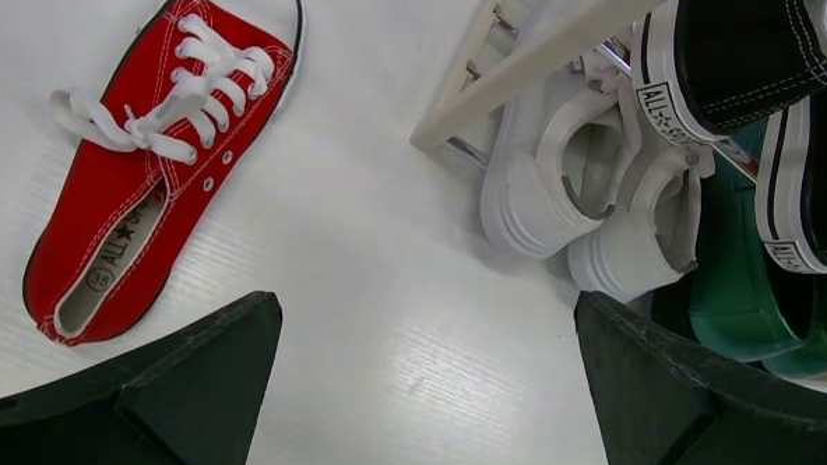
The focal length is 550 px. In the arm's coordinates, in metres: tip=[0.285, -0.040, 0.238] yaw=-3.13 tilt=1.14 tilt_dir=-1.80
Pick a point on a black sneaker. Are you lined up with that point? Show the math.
Black sneaker: at (741, 46)
Going straight down, the gripper lands at: (274, 329)
Gap right in the image ≈ 0.127 m
Gap up in the image ≈ 0.102 m
Image right, in the arm's axes = (cos(yaw), sin(yaw)) = (cos(-3.13), sin(-3.13)) = (-1.000, -0.012)
Image up, in the arm's axes = (-sin(yaw), cos(yaw)) = (0.012, -1.000)
Move = gap right * image right + gap up * image up = 0.127 * (-1.000, -0.012) + 0.102 * (0.012, -1.000) = (-0.126, -0.104) m
Target = tip + move = (0.285, -0.040) + (-0.126, -0.104) = (0.159, -0.144) m
Length of the move = sqrt((-0.126)^2 + (-0.104)^2) = 0.163 m
Lined up (within 0.02 m)? 0.163 >= 0.02, so no
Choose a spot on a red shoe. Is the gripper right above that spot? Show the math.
Red shoe: at (200, 81)
Going straight down, the gripper lands at: (274, 329)
Gap right in the image ≈ -0.058 m
Gap up in the image ≈ 0.110 m
Image right, in the arm's axes = (cos(yaw), sin(yaw)) = (cos(-3.13), sin(-3.13)) = (-1.000, -0.012)
Image up, in the arm's axes = (-sin(yaw), cos(yaw)) = (0.012, -1.000)
Move = gap right * image right + gap up * image up = -0.058 * (-1.000, -0.012) + 0.110 * (0.012, -1.000) = (0.059, -0.109) m
Target = tip + move = (0.285, -0.040) + (0.059, -0.109) = (0.344, -0.149) m
Length of the move = sqrt(0.059^2 + (-0.109)^2) = 0.124 m
Lined up (within 0.02 m)? 0.124 >= 0.02, so no
